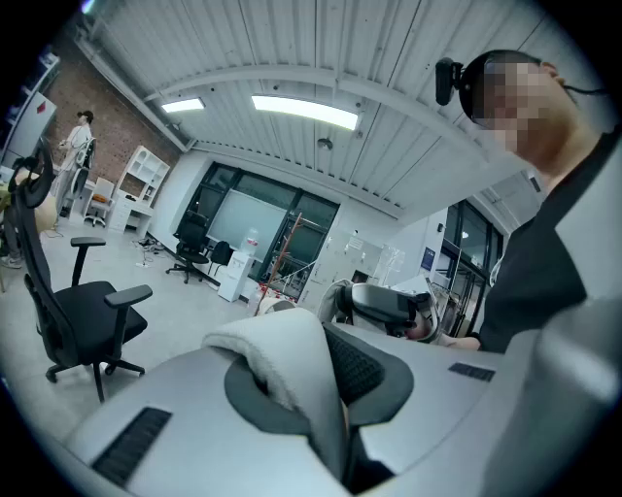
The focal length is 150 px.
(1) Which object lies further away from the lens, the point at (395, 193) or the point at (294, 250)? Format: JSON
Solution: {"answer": "point at (294, 250)"}
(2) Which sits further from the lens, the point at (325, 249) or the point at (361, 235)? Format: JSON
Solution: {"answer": "point at (361, 235)"}
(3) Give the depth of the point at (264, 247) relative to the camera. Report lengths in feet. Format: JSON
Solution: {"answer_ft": 10}
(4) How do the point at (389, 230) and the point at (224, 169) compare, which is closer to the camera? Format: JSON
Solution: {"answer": "point at (389, 230)"}
